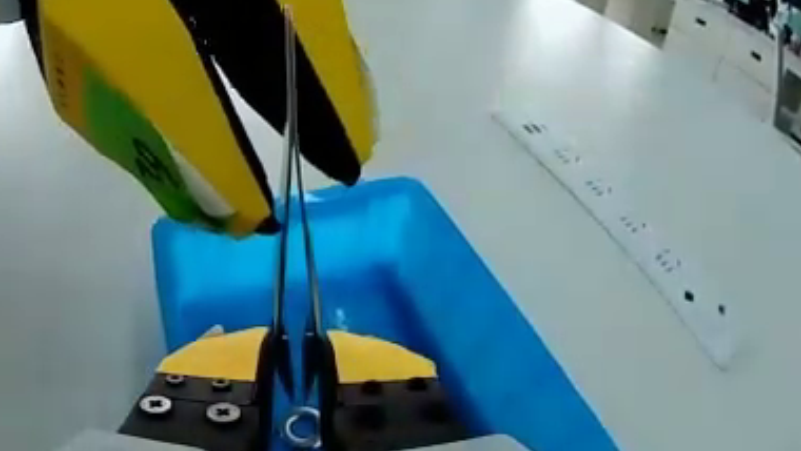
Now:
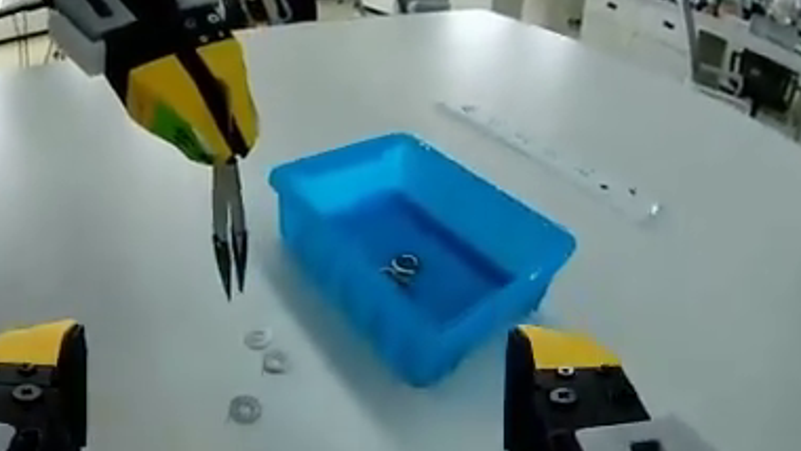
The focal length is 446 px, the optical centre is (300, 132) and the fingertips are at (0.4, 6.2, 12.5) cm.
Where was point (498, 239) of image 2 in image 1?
[503, 393]
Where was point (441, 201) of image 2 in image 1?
[438, 295]
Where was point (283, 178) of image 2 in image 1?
[163, 239]
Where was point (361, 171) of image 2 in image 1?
[336, 230]
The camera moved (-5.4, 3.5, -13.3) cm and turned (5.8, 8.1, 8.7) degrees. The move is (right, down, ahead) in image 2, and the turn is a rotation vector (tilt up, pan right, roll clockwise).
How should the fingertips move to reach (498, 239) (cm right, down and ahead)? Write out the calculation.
In image 1: (503, 393)
Lens distortion: too large to triangulate
Depth ≈ 26.8 cm
Right of the camera ≈ 13.1 cm
Down from the camera ≈ 7.1 cm
Offset = (right, down, depth) − fingertips = (13.1, 7.1, 26.8) − (0.4, 6.2, 12.5) = (12.7, 0.9, 14.3) cm
Would closing now pinch that exact spot? no
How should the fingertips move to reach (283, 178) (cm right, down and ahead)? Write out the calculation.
In image 1: (163, 239)
Lens distortion: small
Without the rotation = (163, 239) rotated by (-5.8, -8.1, -8.7) degrees = (108, 322)
Shift in x = 108 − 283 = -175 px
Pixels from centre = 108 − 300 = -192 px
Depth = (focal length × move right − pixels from centre × move ahead) ÷ shift = (446 × (-5.4) − (-192) × (-13.3)) ÷ (-175) = (-2408.4 − 2553.6) ÷ (-175) = -4962 ÷ (-175) = 28.4 cm
Right of the camera = (x − centre x) × depth ÷ focal length = (283 − 300) × 28.4 ÷ 446 = -1.1 cm
Down from the camera = (y − centre y) × depth ÷ focal length = (178 − 132) × 28.4 ÷ 446 = 2.9 cm
Offset = (right, down, depth) − fingertips = (-1.1, 2.9, 28.4) − (0.4, 6.2, 12.5) = (-1.5, -3.3, 15.9) cm
Would closing now pinch that exact spot? no
